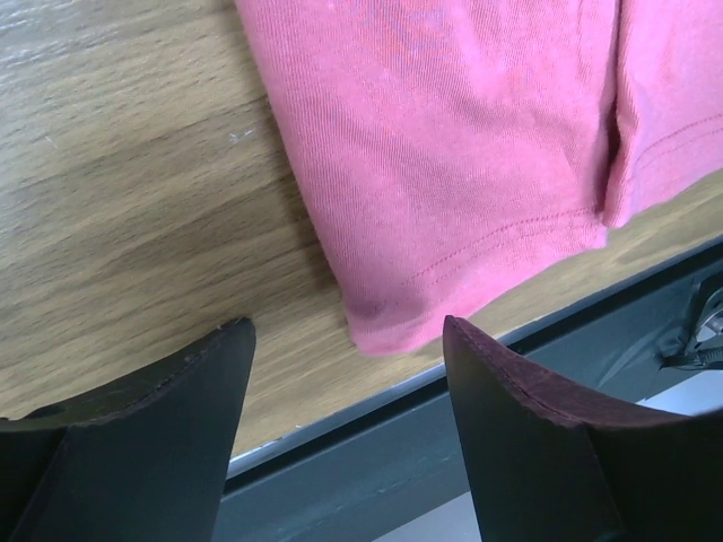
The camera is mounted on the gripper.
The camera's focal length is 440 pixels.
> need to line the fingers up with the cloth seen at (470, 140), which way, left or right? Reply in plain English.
From the hand's current position, the cloth seen at (470, 140) is to the right.
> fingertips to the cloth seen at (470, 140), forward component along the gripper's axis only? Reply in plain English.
Counting only the direction the gripper points, the cloth seen at (470, 140) is ahead of the jaw tips by 3.9 centimetres.
